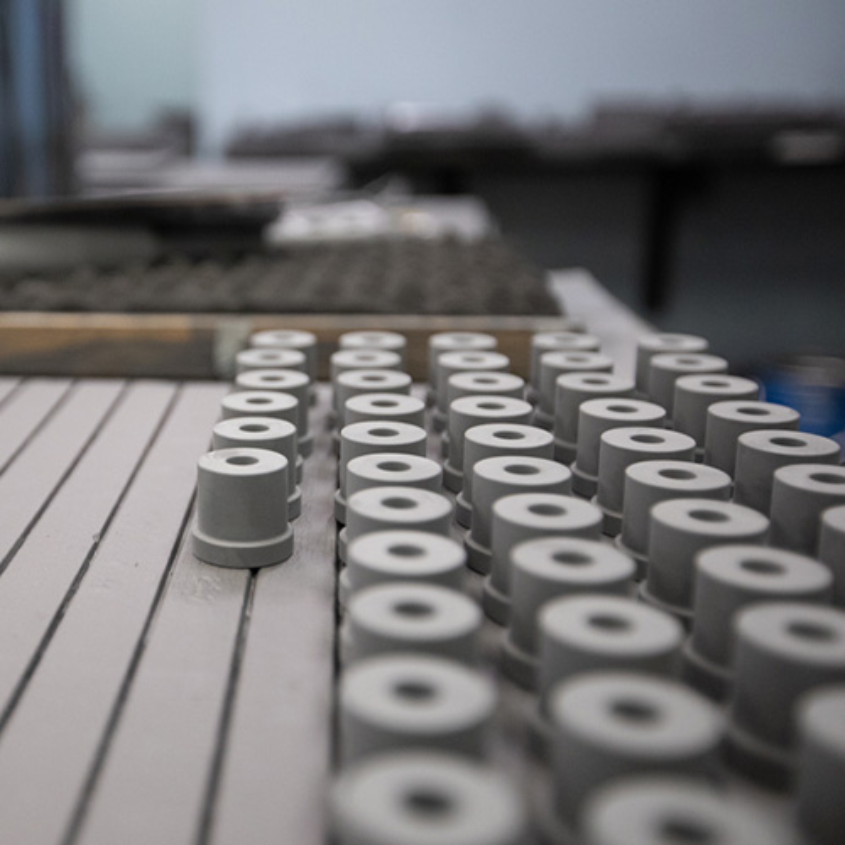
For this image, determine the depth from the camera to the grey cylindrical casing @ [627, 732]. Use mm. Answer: The distance between the lens and the grey cylindrical casing @ [627, 732] is 339 millimeters.
